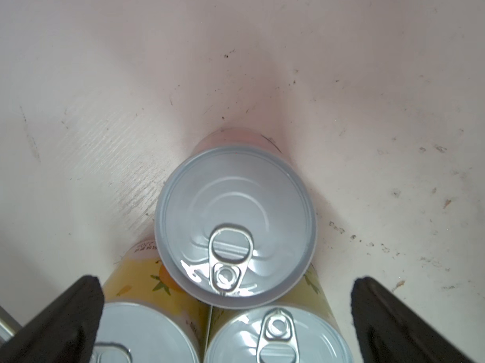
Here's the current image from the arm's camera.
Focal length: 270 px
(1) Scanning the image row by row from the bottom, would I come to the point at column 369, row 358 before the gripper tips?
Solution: Yes.
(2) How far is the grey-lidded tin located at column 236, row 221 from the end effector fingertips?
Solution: About 33 mm.
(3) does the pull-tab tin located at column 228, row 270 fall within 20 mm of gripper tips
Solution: No.
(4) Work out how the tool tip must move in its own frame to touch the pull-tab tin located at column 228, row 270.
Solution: Right by 1 mm, down by 20 mm and forward by 25 mm.
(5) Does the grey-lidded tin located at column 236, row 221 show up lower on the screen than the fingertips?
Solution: No.
